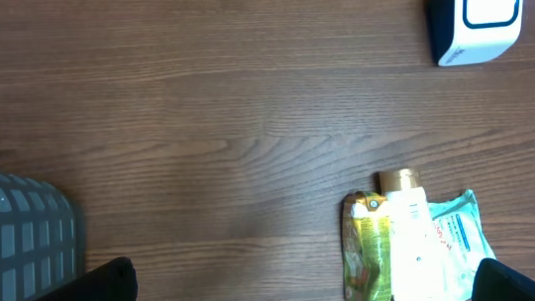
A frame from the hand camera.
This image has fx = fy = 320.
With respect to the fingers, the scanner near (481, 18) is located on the right.
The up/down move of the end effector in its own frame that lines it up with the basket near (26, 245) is 10.3 cm down.
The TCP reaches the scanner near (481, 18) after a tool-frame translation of 21.8 cm to the right, 5.9 cm up and 34.9 cm forward.
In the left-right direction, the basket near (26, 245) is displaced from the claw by 22.3 cm to the left.
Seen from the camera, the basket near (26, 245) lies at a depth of 26.0 cm.
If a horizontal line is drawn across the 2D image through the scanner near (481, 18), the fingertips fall below it.
